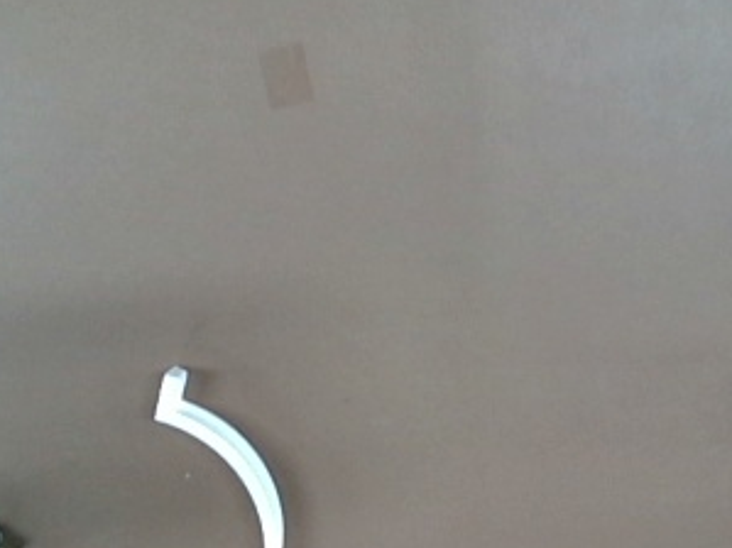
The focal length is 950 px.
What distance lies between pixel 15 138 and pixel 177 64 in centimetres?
9.4

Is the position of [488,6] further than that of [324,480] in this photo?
No

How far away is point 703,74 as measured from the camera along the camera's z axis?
485 millimetres

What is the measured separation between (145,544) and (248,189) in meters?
0.21

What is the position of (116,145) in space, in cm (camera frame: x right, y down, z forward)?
(-13.0, -6.6, 50.5)

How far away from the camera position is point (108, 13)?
497 mm

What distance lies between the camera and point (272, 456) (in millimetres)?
522

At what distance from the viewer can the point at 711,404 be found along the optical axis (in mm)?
506

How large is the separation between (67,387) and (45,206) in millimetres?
99

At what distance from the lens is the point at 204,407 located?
0.52 m

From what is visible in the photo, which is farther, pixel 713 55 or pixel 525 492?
pixel 525 492

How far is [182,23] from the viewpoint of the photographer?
496mm

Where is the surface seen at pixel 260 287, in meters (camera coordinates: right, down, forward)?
(-0.056, 0.008, 0.511)

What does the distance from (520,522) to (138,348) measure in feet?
0.76

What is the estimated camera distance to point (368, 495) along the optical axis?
0.52 m

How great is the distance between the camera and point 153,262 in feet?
1.68

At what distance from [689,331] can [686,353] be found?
0.47 inches

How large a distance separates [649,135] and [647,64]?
1.39 inches

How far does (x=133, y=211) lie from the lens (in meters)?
0.51

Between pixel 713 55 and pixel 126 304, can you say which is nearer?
pixel 713 55

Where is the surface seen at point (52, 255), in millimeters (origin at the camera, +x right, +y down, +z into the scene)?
(-168, -9, 514)
